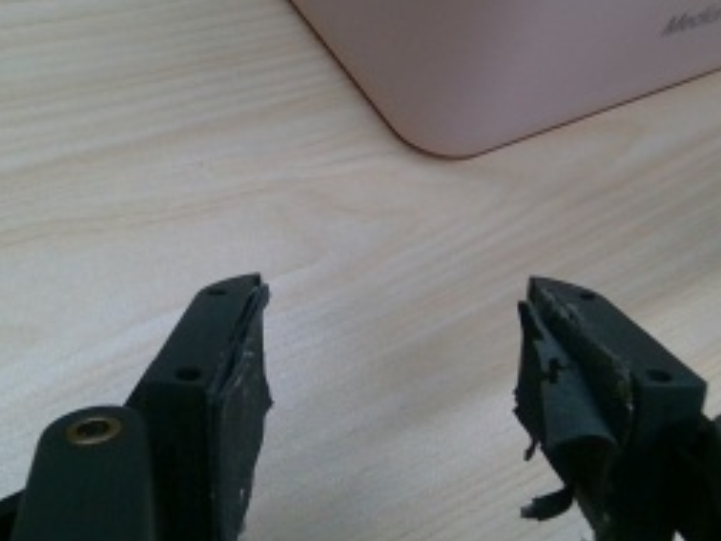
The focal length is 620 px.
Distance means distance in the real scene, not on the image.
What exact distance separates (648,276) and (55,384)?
0.160 metres

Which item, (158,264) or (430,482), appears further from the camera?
(158,264)

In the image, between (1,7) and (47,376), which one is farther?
(1,7)

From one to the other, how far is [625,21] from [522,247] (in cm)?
6.7

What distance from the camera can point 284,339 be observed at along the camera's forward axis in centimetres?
15.3

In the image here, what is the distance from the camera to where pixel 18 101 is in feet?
0.610

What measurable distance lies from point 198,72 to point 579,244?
0.131 meters

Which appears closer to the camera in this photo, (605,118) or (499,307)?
(499,307)

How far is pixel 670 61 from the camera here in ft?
0.684

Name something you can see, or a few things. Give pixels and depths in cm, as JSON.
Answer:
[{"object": "pink case", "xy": [567, 24], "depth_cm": 16.0}]

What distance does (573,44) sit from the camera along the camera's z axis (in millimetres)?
170

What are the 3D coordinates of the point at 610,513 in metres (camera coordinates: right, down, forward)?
(0.031, 0.030, 0.076)

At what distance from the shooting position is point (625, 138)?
0.699ft

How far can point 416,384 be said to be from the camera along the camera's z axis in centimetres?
15.1

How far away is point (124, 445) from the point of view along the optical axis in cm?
6.6

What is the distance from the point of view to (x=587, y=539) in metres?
0.136

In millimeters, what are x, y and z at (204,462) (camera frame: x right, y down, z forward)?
(-18, 23, 72)

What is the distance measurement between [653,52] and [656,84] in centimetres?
2.5
